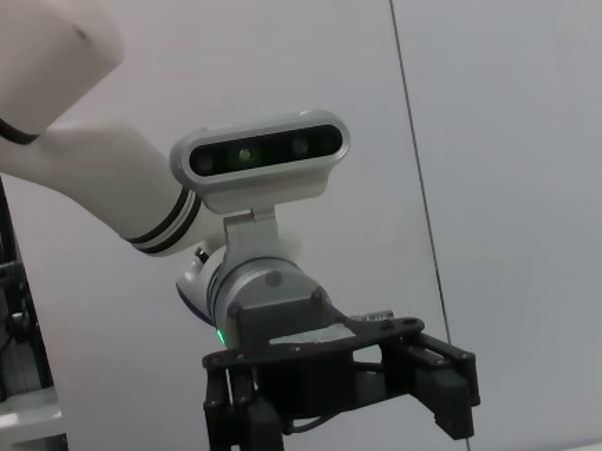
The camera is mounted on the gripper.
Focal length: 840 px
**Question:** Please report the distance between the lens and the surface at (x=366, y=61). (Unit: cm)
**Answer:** 84.2 cm

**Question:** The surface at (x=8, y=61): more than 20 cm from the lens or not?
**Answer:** yep

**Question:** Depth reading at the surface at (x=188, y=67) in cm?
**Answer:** 83.2 cm

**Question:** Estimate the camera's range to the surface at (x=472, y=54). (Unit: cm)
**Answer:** 84.9 cm

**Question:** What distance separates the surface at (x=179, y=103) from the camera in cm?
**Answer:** 83.5 cm

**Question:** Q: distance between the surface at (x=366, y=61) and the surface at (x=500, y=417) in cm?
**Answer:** 40.5 cm

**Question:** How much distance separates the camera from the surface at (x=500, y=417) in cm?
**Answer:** 90.5 cm

